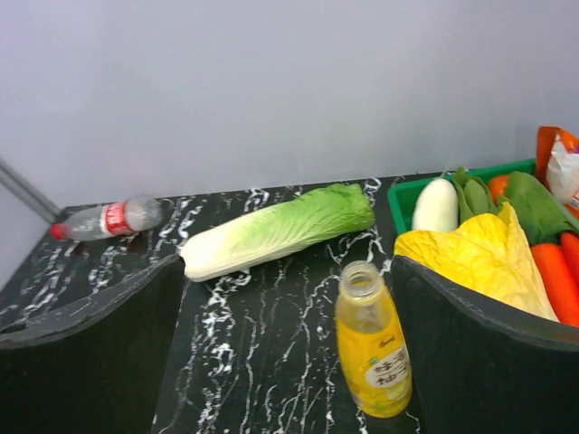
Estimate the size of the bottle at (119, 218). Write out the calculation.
Real size ≈ 23.4 cm
Opposite edges: (51, 233), (161, 209)
Size in the image = √((161 - 51)² + (233 - 209)²) = 113 px
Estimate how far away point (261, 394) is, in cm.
42.9
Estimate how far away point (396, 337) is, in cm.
28.5
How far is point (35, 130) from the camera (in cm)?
66.2
